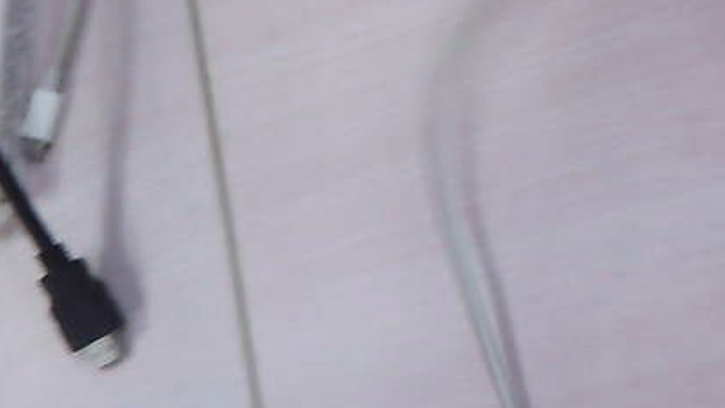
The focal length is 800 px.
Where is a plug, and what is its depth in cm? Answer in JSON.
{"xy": [85, 309], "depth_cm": 28.1}
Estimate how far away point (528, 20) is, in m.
0.275
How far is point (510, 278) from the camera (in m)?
0.257
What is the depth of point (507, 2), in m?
0.278
